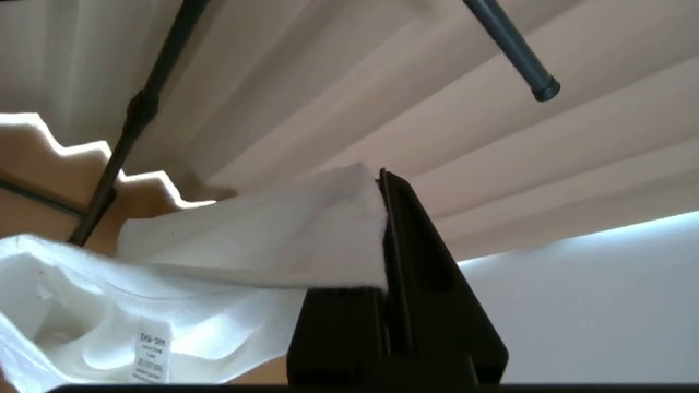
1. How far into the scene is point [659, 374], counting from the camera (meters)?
Looking through the camera, point [659, 374] is about 0.722 m away.
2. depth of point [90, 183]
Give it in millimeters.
From the lens, point [90, 183] is about 1073 mm away.
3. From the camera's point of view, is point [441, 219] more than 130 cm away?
no
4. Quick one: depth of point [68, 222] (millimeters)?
From the viewpoint of this photo, point [68, 222] is 1010 mm away.
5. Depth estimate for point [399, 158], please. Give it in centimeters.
Seen from the camera, point [399, 158] lies at a depth of 86.2 cm.
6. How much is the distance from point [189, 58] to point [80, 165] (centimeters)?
The real-world distance between point [189, 58] and point [80, 165] is approximately 58.5 cm.
